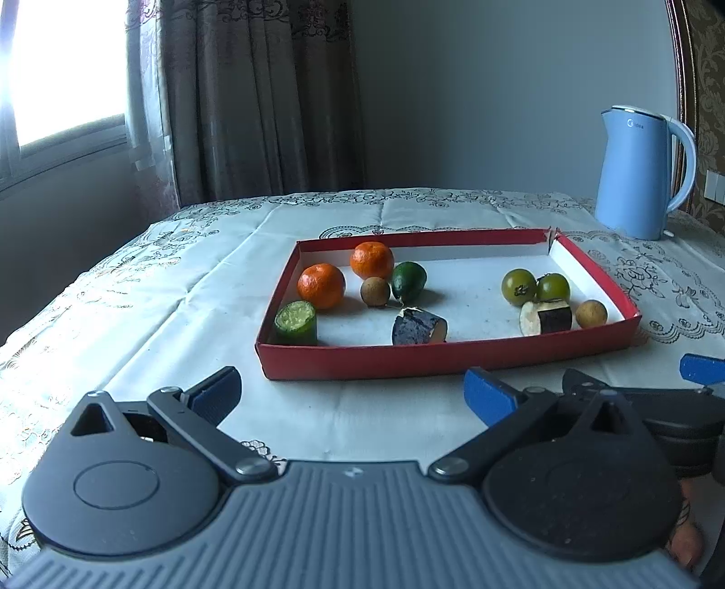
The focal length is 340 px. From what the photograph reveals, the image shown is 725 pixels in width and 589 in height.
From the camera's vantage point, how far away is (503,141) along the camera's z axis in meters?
1.052

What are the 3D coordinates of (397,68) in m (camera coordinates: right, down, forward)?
(0.168, -0.858, 1.108)

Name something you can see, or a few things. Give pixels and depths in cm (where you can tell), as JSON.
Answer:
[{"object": "window", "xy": [59, 77]}, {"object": "tablecloth", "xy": [190, 317], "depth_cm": 31.7}, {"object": "avocado", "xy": [409, 281], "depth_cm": 30.5}, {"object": "red tray", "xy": [444, 360], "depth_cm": 22.0}]

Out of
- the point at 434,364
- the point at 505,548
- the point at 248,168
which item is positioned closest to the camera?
the point at 505,548

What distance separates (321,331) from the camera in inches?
11.29

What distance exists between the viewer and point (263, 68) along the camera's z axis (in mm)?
820

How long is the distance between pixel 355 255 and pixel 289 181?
31.10 inches

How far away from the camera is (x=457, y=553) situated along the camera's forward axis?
0.126 feet

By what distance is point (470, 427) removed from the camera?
0.619 feet

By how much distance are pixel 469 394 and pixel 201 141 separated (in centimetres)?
87.6

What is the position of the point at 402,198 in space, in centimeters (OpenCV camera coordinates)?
(8.9, -16.8, 61.3)

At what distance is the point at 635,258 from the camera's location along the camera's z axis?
1.209 feet

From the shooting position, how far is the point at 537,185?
1061mm

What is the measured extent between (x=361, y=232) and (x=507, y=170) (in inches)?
35.02

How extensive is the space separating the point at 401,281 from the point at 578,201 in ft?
1.885

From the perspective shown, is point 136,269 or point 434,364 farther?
point 136,269

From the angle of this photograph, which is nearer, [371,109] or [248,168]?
[248,168]

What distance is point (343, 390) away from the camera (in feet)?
0.746
